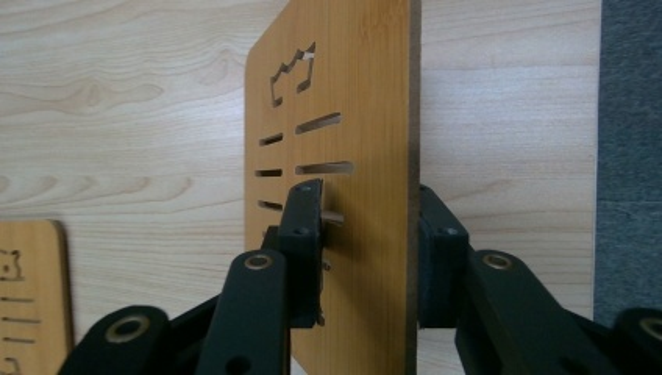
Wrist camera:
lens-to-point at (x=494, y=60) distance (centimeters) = 16
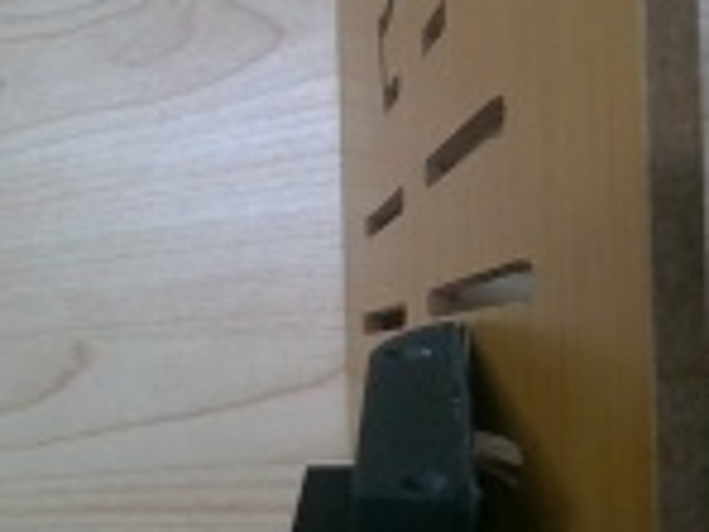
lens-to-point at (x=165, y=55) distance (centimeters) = 22
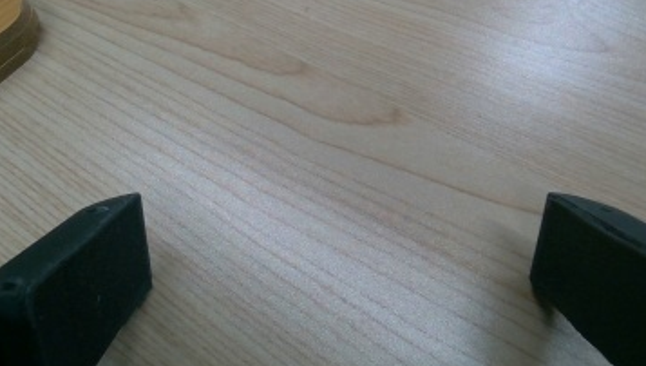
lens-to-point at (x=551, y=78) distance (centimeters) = 13
